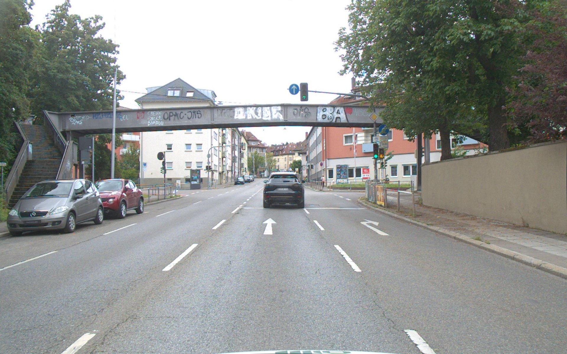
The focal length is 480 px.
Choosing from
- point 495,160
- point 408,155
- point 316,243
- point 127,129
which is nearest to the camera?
point 316,243

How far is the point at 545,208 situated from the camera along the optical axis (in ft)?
39.1

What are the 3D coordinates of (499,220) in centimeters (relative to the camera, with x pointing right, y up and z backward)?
(639, -133, -1442)

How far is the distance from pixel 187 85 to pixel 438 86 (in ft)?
211

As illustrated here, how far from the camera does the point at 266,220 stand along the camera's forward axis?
653 inches

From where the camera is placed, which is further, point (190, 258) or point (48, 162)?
point (48, 162)

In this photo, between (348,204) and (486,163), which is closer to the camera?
(486,163)

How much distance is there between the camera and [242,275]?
737cm

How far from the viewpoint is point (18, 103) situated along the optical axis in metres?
22.1

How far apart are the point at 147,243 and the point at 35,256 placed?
2.35 m

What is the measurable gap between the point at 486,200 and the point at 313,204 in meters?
11.5

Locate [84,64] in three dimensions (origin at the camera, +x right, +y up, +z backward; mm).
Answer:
(-16281, 8390, -38211)

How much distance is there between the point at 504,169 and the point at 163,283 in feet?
36.2

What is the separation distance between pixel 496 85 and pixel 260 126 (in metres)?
21.1

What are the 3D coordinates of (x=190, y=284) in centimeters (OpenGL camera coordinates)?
(-140, -150, -683)

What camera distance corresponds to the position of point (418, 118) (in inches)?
844

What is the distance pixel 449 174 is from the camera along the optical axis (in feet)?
60.9

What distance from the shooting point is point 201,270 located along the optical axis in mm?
7790

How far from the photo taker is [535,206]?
40.7 ft

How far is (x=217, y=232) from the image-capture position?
13.0 metres

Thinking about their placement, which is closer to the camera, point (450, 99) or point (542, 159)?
point (542, 159)

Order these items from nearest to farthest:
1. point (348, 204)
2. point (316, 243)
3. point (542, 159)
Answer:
1. point (316, 243)
2. point (542, 159)
3. point (348, 204)

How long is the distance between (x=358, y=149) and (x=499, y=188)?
155 feet
